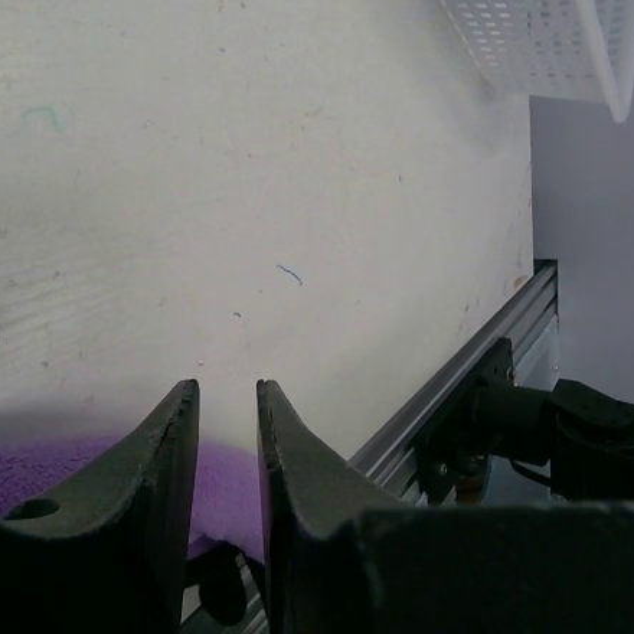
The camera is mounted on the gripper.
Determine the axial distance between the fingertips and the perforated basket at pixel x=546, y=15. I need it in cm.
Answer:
29.5 cm
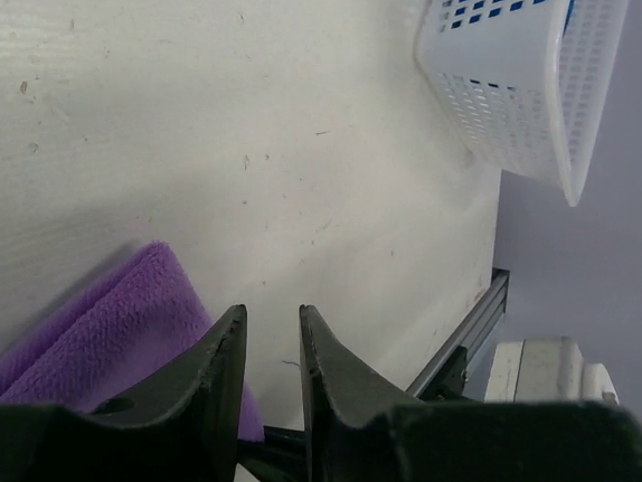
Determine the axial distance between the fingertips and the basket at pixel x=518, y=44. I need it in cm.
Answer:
17.8 cm
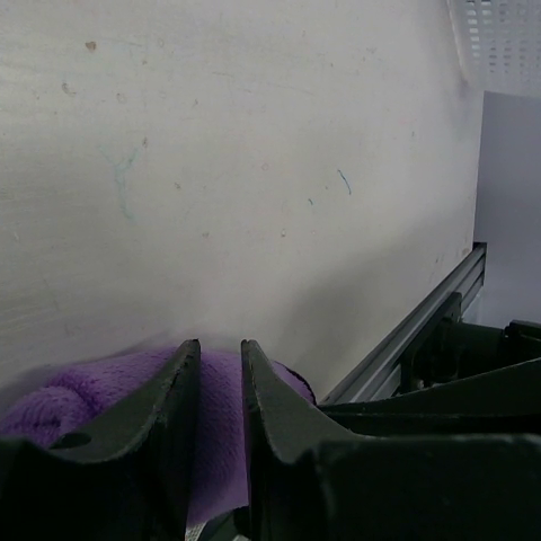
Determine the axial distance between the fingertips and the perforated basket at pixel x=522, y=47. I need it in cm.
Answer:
33.3 cm
